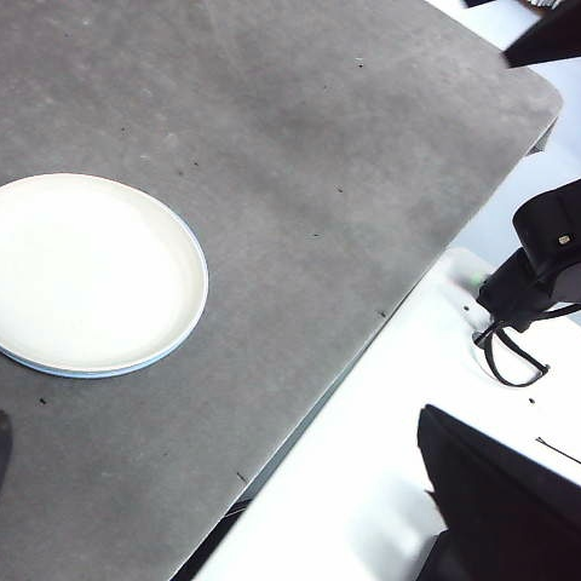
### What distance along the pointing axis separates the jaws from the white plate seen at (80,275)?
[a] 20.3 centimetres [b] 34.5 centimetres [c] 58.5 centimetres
[b] 34.5 centimetres

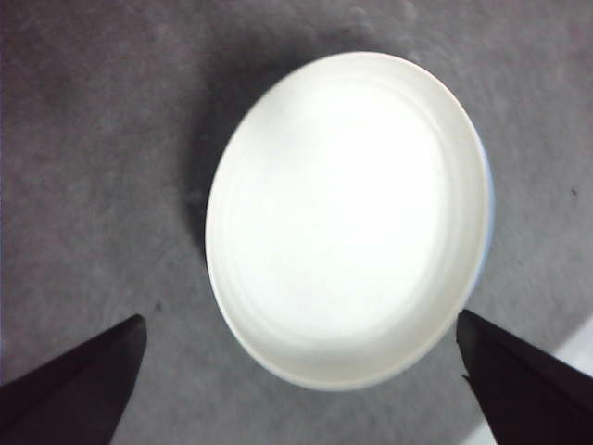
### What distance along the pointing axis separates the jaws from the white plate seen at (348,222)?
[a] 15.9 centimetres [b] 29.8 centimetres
[a] 15.9 centimetres

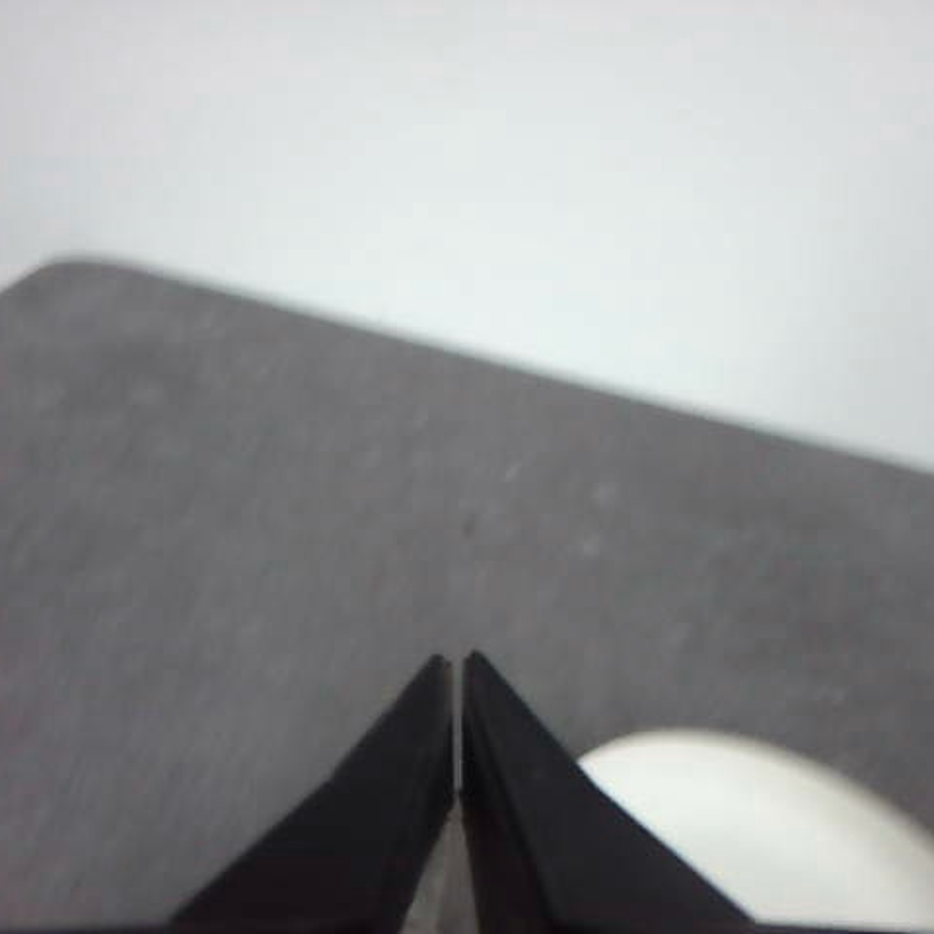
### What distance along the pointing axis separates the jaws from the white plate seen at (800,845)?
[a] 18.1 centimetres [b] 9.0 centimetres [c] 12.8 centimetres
[a] 18.1 centimetres

